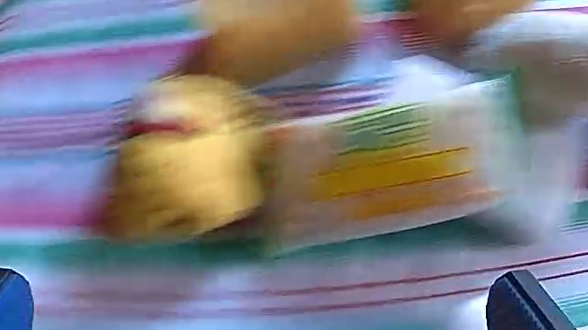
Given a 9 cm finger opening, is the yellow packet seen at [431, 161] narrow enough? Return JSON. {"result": true}
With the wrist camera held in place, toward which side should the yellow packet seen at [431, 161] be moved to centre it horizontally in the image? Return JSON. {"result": "left"}
